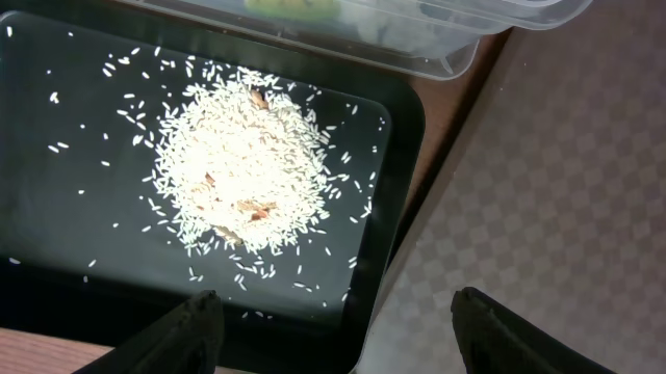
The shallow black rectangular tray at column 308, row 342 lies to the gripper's left.
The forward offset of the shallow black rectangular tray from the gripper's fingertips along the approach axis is 10 cm.
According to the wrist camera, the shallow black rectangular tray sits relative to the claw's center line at 13 cm down.
